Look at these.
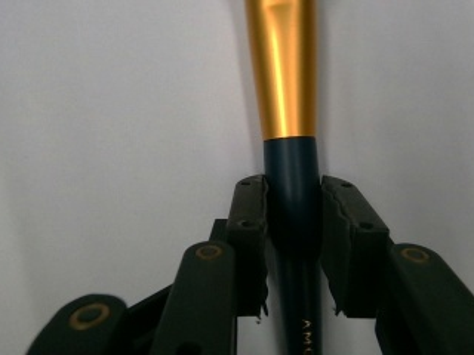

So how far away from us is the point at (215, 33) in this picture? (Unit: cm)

11.4

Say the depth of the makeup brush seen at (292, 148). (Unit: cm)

8.4

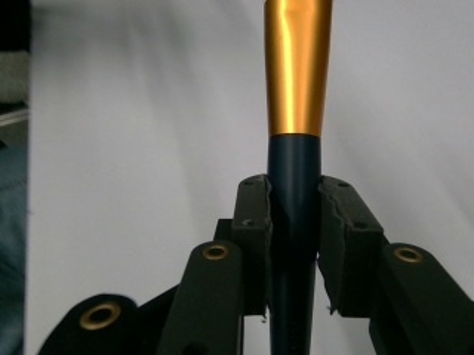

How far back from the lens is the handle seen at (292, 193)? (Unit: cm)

8.2

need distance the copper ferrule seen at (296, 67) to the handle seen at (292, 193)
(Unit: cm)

3.3

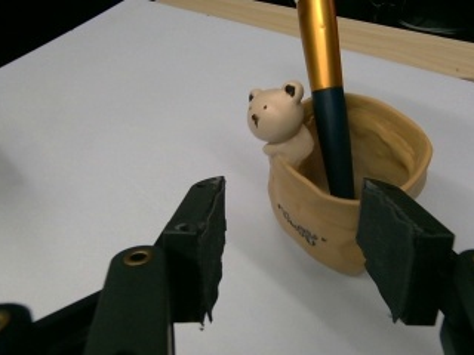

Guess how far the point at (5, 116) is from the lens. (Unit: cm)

41.0

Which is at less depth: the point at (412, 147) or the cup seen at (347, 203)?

cup seen at (347, 203)

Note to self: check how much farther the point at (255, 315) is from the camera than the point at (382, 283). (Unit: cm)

10.4

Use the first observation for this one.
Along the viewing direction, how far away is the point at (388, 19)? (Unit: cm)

10.8

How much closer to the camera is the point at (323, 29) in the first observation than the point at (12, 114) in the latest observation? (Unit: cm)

29.9

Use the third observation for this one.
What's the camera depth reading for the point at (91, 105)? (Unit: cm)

37.6

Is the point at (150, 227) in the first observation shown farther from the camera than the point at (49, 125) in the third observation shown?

No

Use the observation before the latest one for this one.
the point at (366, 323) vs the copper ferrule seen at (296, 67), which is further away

point at (366, 323)

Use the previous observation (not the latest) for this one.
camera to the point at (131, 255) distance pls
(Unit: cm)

20.9

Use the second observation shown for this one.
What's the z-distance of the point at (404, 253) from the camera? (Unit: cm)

6.2

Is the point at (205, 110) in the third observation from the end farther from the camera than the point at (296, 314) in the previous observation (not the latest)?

Yes

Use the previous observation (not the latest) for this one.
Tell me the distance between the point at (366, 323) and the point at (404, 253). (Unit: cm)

12.9

